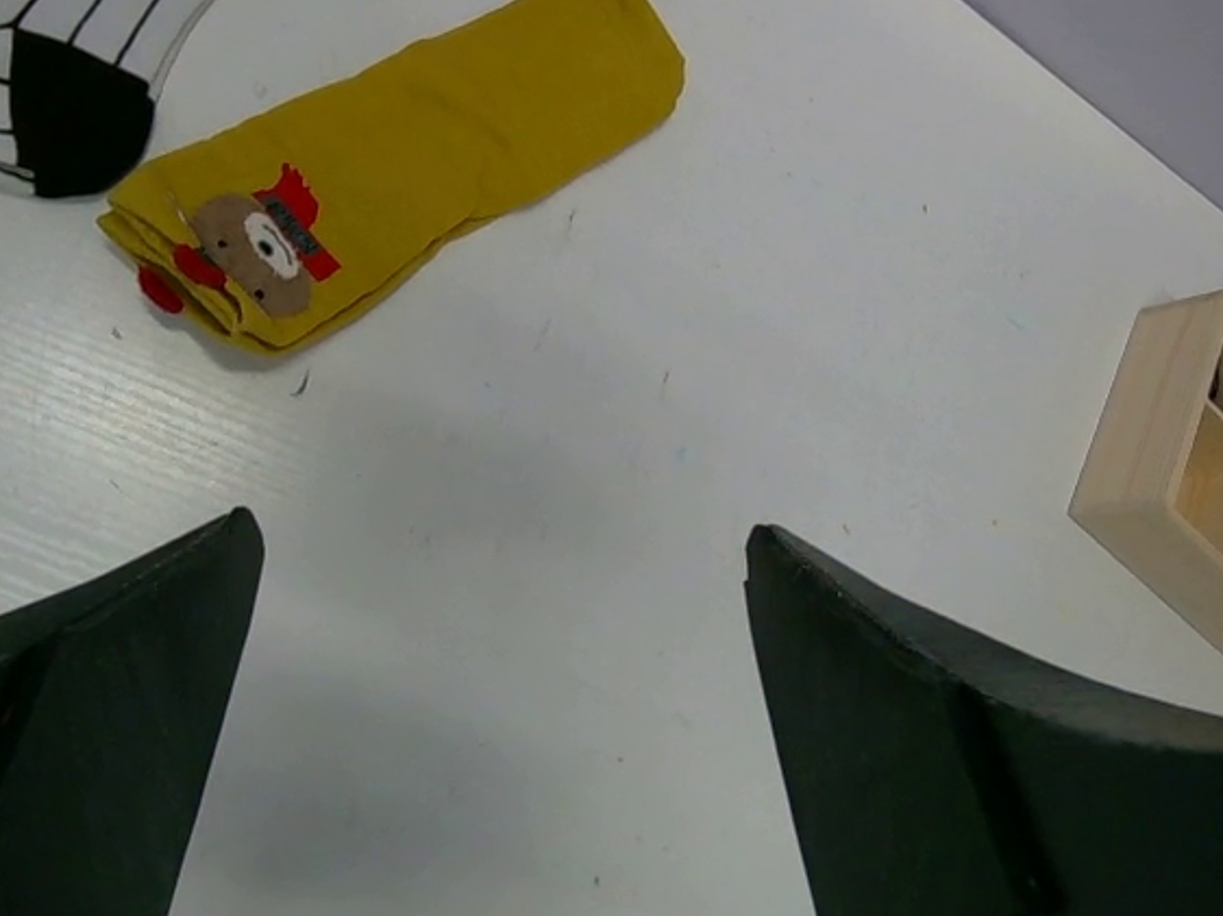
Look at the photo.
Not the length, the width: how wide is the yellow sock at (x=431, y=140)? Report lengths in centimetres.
8.0
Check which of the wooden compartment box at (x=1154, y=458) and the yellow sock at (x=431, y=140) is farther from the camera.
wooden compartment box
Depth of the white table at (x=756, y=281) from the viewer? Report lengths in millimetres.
431
